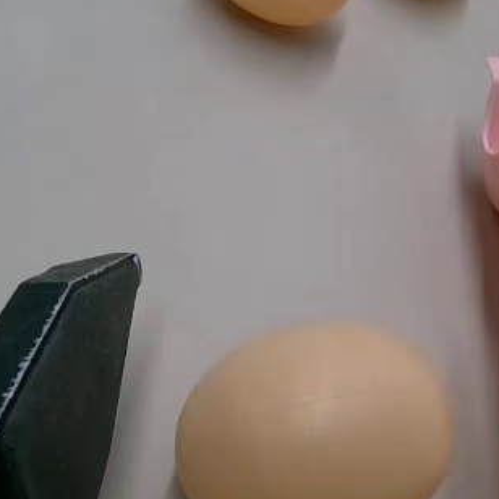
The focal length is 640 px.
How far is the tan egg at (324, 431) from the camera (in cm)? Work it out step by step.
Real size ≈ 4.7 cm
Opposite edges: (189, 399), (448, 462)
Size in the image = √((448 - 189)² + (462 - 399)²) = 267 px
Distance = focal length × real size / size in the image = 640 × 4.7 / 267 = 11.3 cm
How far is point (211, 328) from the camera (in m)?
0.136
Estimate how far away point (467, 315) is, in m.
0.163
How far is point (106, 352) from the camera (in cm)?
8.6
